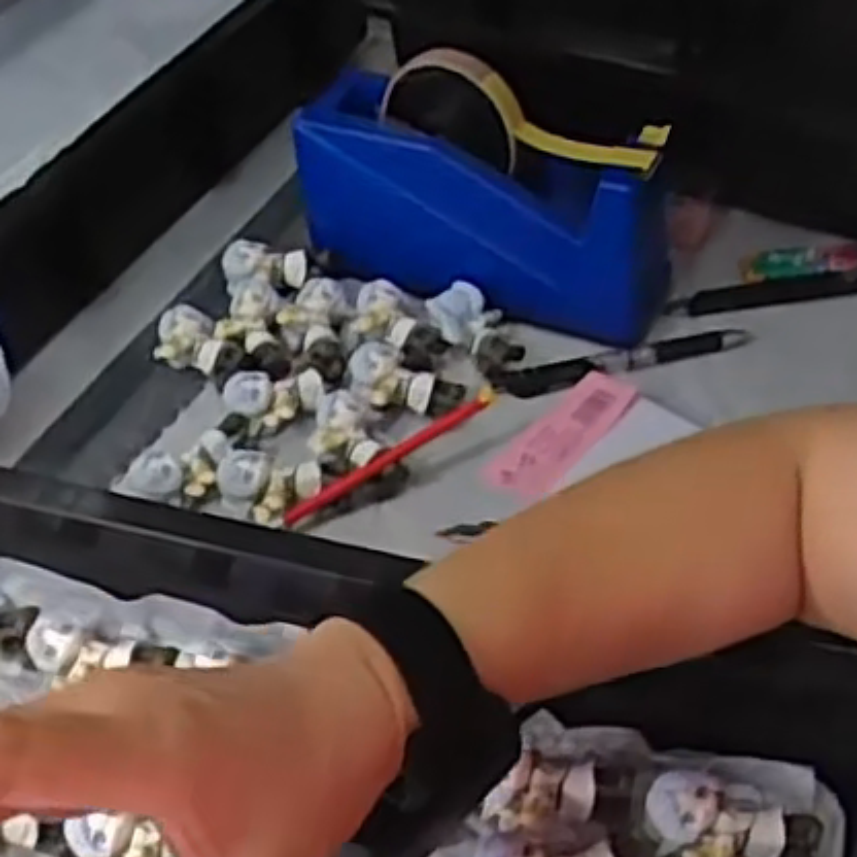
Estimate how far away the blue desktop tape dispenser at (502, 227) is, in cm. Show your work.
Edges: (294, 134), (666, 234)
Real size ≈ 20.2 cm
Size in the image = √((666 − 294)² + (234 − 134)²) = 385 px
Focal length ≈ 1170 px
Distance = focal length × real size ÷ size in the image = 1170 × 20.2 ÷ 385 = 61.4 cm
